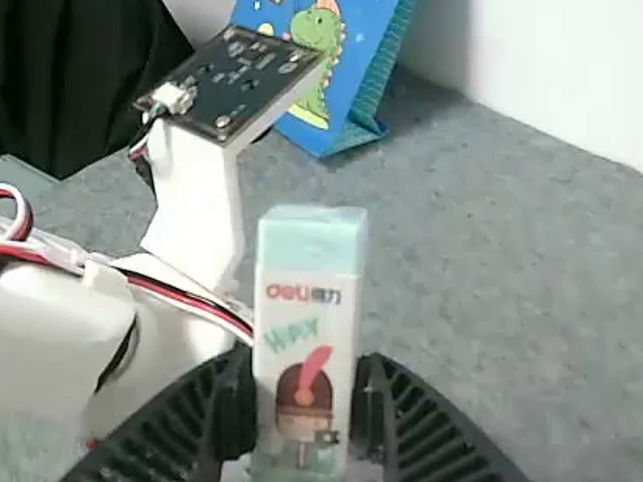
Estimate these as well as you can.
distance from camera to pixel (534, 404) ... 43.1 centimeters
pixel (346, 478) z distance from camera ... 12.9 centimeters
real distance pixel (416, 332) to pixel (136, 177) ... 33.3 centimeters
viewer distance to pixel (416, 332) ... 48.5 centimeters
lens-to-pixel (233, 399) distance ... 11.3 centimeters
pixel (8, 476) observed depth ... 45.8 centimeters
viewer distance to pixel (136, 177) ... 67.8 centimeters
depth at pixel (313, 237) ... 11.6 centimeters
